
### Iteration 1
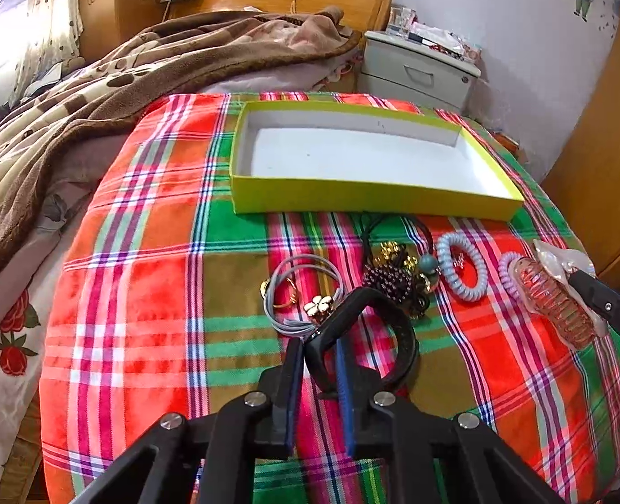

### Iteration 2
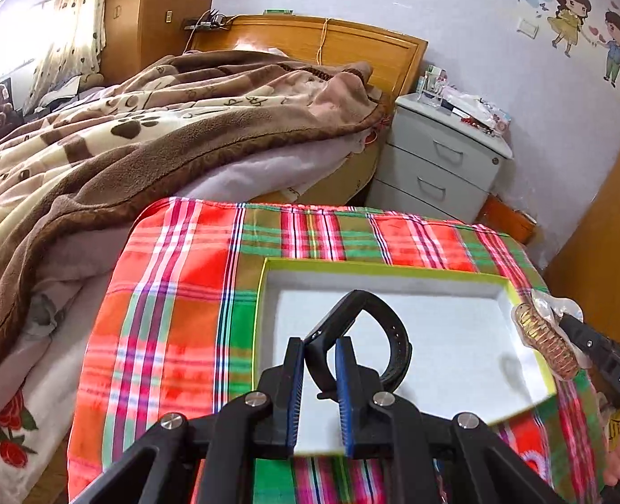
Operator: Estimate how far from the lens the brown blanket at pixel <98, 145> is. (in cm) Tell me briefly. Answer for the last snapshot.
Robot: Depth: 47.8 cm.
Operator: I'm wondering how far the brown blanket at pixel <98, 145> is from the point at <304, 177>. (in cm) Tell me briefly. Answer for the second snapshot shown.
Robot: Approximately 51.1 cm.
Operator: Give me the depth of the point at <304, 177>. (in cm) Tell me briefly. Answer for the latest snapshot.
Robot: Around 57.9 cm.
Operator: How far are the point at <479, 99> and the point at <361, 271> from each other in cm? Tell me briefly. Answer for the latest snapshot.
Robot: About 112.3 cm, straight-line.
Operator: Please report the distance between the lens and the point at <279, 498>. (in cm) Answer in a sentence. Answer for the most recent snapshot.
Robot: It's 12.3 cm away.
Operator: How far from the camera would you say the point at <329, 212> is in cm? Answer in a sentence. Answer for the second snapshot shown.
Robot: It's 33.8 cm away.
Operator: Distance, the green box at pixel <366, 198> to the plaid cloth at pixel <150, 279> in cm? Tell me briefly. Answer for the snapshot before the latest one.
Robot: Looks like 16.4 cm.
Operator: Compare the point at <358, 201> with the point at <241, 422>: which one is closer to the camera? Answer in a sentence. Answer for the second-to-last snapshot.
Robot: Pretty sure it's the point at <241, 422>.
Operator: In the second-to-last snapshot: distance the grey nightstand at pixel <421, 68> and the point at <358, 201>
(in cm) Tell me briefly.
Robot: 84.3 cm or so.
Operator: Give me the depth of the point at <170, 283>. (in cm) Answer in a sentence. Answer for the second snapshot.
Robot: The point at <170, 283> sits about 22.3 cm away.
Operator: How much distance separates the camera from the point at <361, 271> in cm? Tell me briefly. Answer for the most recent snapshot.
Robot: Maybe 24.7 cm.
